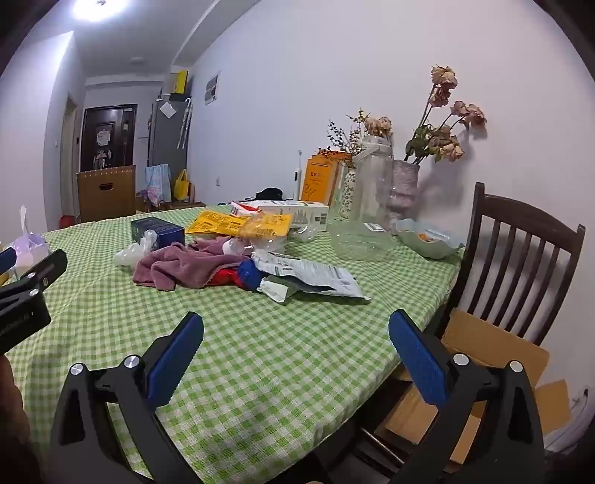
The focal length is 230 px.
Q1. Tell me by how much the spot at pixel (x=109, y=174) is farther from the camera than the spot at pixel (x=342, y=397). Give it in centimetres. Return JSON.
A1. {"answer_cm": 75.3}

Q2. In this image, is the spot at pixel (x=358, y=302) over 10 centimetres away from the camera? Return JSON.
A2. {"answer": true}

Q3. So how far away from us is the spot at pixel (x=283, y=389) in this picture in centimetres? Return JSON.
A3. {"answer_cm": 17.0}

